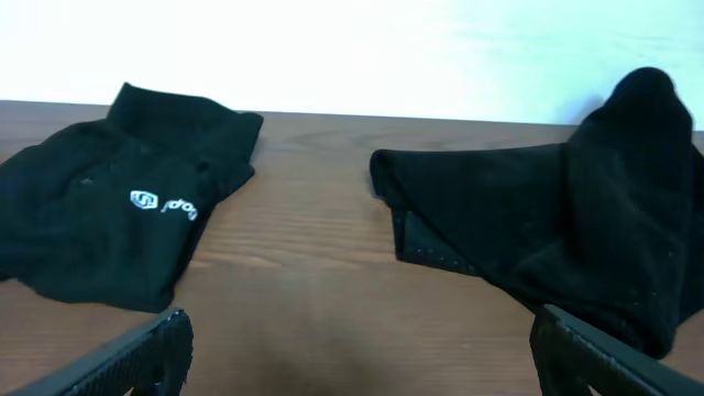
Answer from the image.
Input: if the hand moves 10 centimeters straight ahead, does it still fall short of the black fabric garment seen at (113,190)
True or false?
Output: True
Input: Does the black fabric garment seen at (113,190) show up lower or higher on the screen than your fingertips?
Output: In the picture, the black fabric garment seen at (113,190) appears higher than the fingertips.
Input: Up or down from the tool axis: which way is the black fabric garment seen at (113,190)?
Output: The gripper should go down.
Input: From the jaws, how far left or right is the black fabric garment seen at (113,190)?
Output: It comes to 22.4 centimeters to the left.
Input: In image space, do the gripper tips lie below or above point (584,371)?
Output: The gripper tips appear above point (584,371) in the image.
